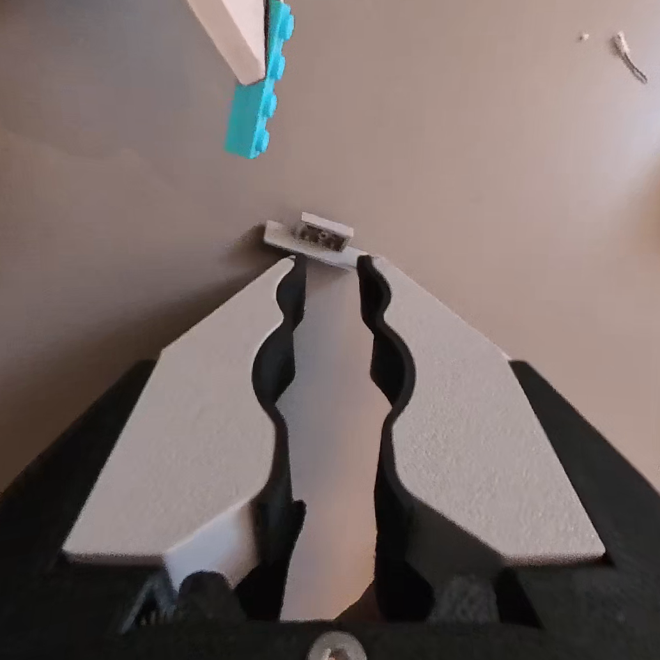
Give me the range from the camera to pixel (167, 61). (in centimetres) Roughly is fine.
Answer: 14 cm
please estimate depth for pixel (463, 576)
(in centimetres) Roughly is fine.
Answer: 6 cm
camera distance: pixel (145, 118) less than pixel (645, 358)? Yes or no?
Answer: Yes
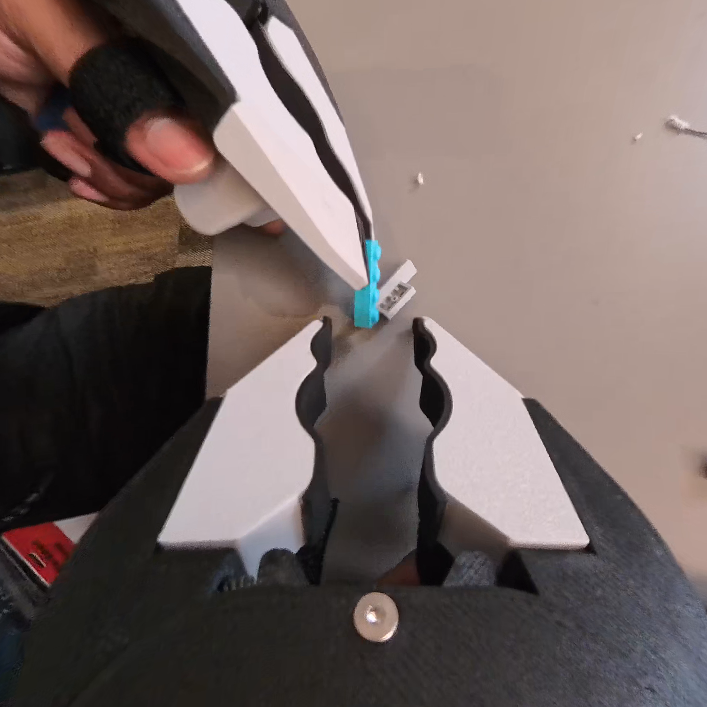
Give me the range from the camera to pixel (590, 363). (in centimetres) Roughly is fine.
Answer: 14 cm
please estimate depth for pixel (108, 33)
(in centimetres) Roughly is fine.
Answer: 11 cm
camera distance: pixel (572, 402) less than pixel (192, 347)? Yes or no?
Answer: Yes
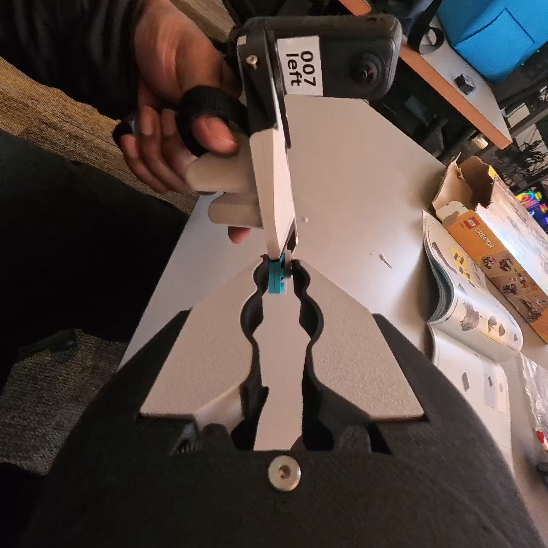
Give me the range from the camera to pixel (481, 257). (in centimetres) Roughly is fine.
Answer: 40 cm
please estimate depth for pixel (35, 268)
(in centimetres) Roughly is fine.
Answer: 27 cm
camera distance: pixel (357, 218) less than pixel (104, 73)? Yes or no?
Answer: No
